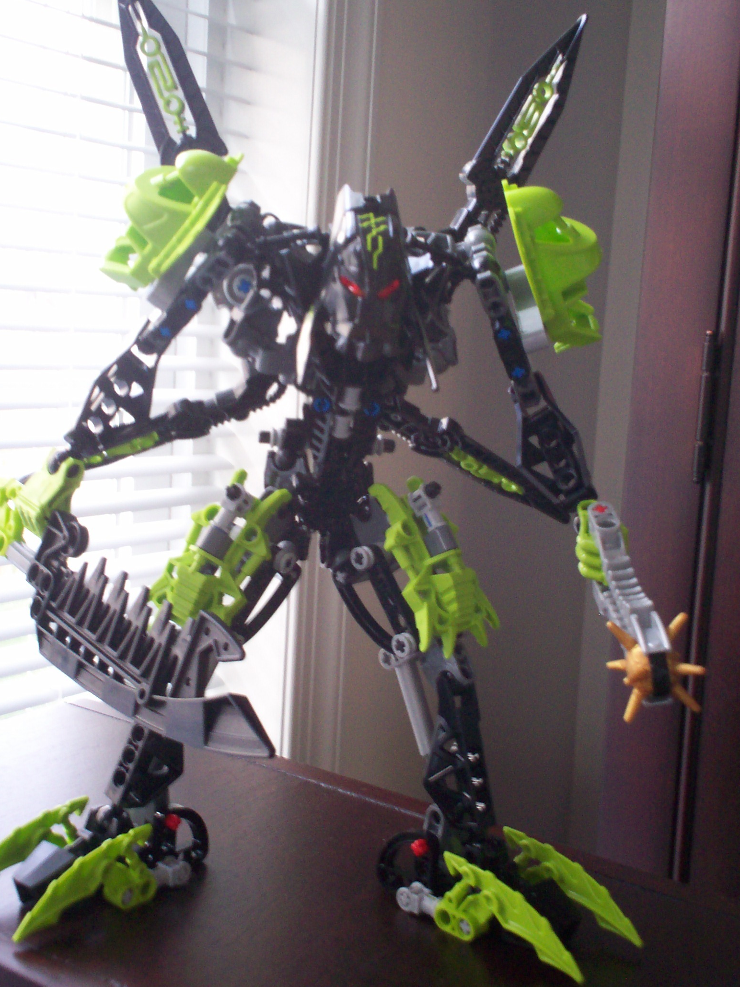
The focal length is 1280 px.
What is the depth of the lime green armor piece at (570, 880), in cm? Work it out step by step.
Edges: (503, 827), (642, 945)
Actual size ≈ 5.7 cm
Size in the image = √((642 - 503)² + (945 - 827)²) = 182 px
Distance = focal length × actual size / size in the image = 1280 × 5.7 / 182 = 40.1 cm
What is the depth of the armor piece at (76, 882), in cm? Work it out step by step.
Edges: (12, 939), (154, 877)
Actual size ≈ 4.7 cm
Size in the image = √((154 - 12)² + (939 - 877)²) = 155 px
Distance = focal length × actual size / size in the image = 1280 × 4.7 / 155 = 38.8 cm
